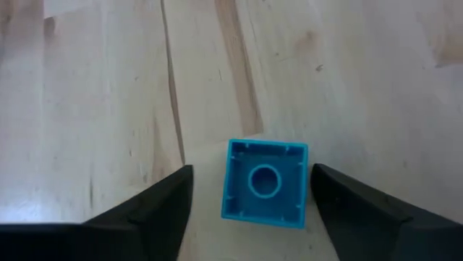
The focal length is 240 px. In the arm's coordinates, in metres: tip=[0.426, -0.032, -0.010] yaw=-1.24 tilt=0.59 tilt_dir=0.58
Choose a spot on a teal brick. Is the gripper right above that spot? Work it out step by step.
Teal brick: pixel (264, 183)
Spot straight below the gripper: (255, 173)
Error right in the picture ≈ 0.005 m
Error up in the picture ≈ -0.004 m
Picture right, in the arm's axes = (cos(yaw), sin(yaw)) = (cos(-1.24), sin(-1.24)) = (0.325, -0.946)
Picture up, in the arm's axes = (-sin(yaw), cos(yaw)) = (0.946, 0.325)
Move = error right × picture right + error up × picture up = 0.005 × (0.325, -0.946) + (-0.004) × (0.946, 0.325) = (-0.002, -0.006) m
New position = tip + move = (0.426, -0.032) + (-0.002, -0.006) = (0.424, -0.038) m
Distance to move = √((-0.002)² + (-0.006)²) = 0.006 m
Lined up (within 0.02 m)? 0.006 < 0.02, so yes
